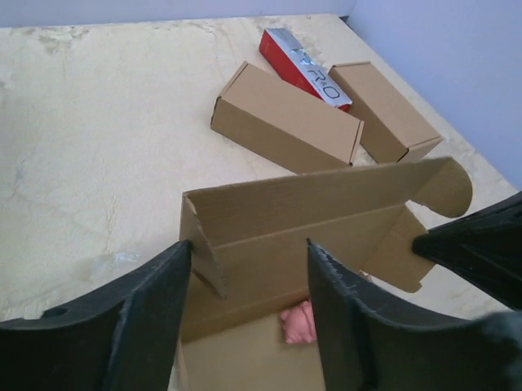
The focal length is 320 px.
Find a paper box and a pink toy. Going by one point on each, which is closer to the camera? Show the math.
Paper box: pixel (249, 230), depth ≈ 16.8 cm
Pink toy: pixel (298, 318), depth ≈ 28.9 cm
Compare the depths: 16.8 < 28.9
Closer to the camera: paper box
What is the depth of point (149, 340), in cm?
9.4
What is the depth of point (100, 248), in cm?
29.1
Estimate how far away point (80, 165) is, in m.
0.329
